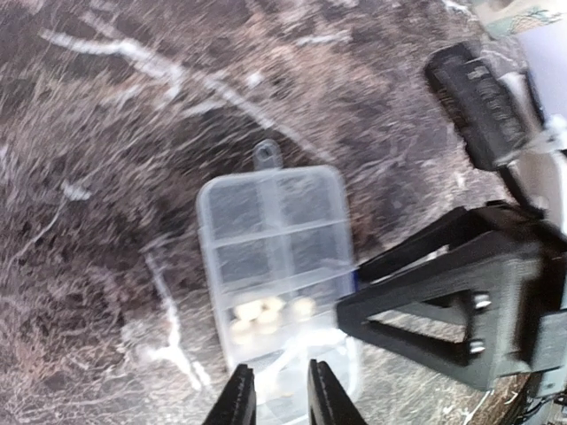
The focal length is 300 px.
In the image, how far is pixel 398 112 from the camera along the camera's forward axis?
0.620 feet

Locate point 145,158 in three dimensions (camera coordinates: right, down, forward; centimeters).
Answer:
(-5.6, -2.4, 12.3)

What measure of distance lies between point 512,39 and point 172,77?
1.747ft

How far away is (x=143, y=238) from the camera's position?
0.122m

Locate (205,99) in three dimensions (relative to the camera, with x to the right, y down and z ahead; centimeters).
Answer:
(-3.3, -5.4, 13.5)

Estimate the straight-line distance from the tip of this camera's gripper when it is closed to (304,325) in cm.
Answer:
6.0

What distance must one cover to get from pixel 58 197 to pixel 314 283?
0.129 metres

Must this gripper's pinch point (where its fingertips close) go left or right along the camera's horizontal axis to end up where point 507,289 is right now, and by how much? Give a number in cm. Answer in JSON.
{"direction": "right", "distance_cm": 7.8}

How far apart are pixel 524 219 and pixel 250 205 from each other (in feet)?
0.419

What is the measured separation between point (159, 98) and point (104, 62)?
0.034 metres

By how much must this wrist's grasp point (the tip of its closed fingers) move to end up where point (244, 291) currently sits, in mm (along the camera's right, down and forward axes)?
(-17, -18, 46)

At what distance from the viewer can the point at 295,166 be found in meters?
0.153

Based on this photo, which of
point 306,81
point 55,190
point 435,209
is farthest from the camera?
point 435,209

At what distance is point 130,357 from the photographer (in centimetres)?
11.6

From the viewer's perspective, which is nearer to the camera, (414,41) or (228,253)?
(228,253)

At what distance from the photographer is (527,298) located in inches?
3.23

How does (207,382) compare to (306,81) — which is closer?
(207,382)

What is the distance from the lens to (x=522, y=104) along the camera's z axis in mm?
84

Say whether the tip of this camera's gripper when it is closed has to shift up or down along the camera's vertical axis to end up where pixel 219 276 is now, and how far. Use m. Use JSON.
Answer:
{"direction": "up", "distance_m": 0.025}

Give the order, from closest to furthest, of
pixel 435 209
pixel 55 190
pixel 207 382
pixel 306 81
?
1. pixel 55 190
2. pixel 207 382
3. pixel 306 81
4. pixel 435 209

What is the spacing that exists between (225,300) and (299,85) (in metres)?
0.118

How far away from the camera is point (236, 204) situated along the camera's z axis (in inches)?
5.48

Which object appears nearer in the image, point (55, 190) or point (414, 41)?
point (55, 190)

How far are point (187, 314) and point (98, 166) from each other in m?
0.076

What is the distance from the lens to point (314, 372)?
8.2 cm

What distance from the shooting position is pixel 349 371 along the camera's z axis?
0.164m

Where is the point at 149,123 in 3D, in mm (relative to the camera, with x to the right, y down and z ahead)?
(-56, -40, 123)
